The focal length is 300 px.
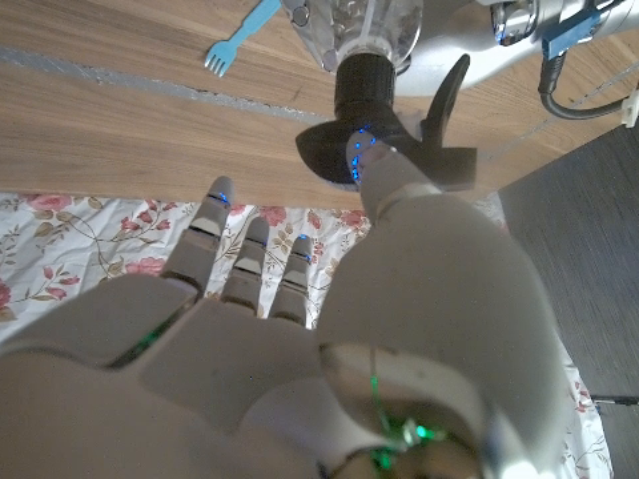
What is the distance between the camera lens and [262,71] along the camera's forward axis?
34.3cm

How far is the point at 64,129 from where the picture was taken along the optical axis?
0.36 meters

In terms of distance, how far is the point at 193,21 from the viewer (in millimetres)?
281

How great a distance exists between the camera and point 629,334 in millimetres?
1517

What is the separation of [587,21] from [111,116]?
44.6 cm

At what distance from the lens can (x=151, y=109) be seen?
0.36m

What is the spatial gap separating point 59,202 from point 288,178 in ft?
1.21

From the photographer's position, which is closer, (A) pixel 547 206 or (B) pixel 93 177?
(B) pixel 93 177

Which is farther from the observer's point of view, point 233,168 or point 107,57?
point 233,168

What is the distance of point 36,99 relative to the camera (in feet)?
1.05

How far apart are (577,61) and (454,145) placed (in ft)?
0.64

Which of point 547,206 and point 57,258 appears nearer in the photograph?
point 57,258

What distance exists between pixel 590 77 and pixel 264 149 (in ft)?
1.72

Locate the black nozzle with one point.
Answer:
(366, 99)

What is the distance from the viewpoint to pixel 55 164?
0.41 meters

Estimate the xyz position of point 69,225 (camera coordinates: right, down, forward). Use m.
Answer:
(-0.394, -0.020, 0.475)

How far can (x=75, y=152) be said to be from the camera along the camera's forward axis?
398 mm

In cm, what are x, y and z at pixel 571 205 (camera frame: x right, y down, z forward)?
(149.4, -18.3, 175.0)
